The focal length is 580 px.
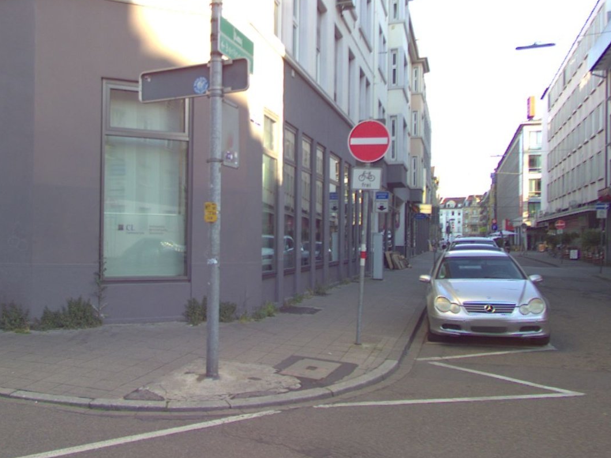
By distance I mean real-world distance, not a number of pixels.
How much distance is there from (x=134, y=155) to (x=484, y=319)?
5.93m

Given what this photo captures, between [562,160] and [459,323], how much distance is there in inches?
2063

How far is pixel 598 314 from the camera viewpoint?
13429 millimetres

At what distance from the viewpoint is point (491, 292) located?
9.16 m

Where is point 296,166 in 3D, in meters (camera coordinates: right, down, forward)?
(-0.24, -1.37, 13.15)

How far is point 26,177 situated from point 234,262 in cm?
361

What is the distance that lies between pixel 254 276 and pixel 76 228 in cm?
324

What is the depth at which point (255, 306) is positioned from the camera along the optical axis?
10.2 m

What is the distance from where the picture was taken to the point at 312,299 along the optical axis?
1358 cm

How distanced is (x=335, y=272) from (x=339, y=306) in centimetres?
504

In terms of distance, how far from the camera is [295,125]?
12.9 metres

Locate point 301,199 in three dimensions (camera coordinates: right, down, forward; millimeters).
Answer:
(-133, -669, 13339)

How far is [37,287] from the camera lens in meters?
8.07

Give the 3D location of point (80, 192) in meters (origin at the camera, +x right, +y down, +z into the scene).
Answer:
(-3.44, -0.55, 8.38)

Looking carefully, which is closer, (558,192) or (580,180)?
(580,180)

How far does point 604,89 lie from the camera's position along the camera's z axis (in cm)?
4106

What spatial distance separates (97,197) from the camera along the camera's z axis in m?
8.53

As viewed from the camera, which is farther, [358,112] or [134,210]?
[358,112]

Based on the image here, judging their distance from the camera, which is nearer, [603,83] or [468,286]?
[468,286]

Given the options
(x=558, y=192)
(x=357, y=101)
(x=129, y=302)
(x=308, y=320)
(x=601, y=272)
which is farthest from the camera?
(x=558, y=192)

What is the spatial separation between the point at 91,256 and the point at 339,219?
1058cm

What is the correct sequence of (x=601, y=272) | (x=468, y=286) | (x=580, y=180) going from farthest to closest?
(x=580, y=180), (x=601, y=272), (x=468, y=286)

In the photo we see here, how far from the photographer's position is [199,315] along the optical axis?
9.34 metres
